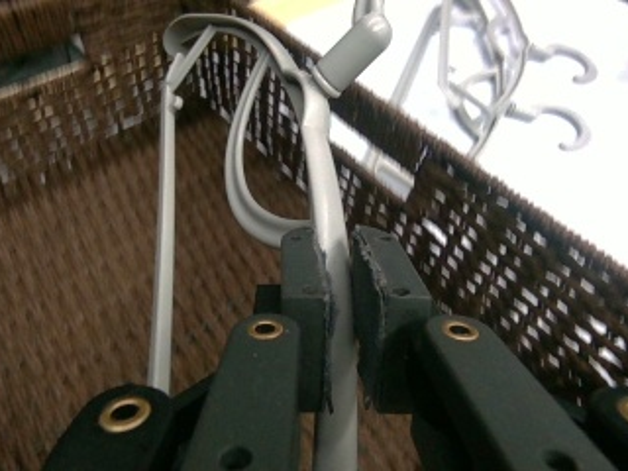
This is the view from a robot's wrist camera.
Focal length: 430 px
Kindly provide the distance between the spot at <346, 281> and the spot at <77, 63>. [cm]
29.5 cm
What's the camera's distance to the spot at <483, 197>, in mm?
208 mm
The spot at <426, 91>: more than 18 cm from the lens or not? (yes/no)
Yes
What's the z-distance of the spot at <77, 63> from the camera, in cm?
29.3 cm
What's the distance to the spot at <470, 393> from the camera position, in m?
0.057 m
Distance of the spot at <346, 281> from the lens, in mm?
95 mm
